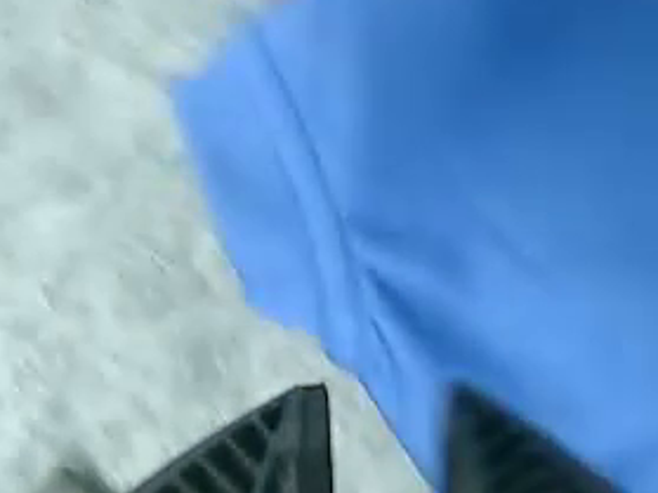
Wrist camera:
**When you look at this photo, can you tell me which of the two, the surface at 189,237 or the surface at 404,385, is positioned farther away from the camera that took it? Answer in a sentence.**
The farther one is the surface at 189,237.

**How far does the camera sit from the surface at 331,314 (cm)? Tell me briefly.**
About 22.4 centimetres.

**Tell me the distance from the viewpoint to the surface at 213,258. Answer in cm. Answer in a sentence.**
I'd estimate 25.1 centimetres.

**How far back from the lens is the surface at 260,53 (cm)? Answer in a sentence.**
The depth is 23.5 centimetres.

**Range to the surface at 534,218 (cm)? Tell me briefly.**
Estimated at 20.9 centimetres.

**If I'm looking through this camera, how far away is the surface at 458,350 (cm)? Answer in a sentence.**
It's roughly 21.4 centimetres from the lens.

**In three-dimensional space, how far apart are the surface at 331,314 and the surface at 458,350 (cm)? Tell me briefly.**
~2.8 centimetres

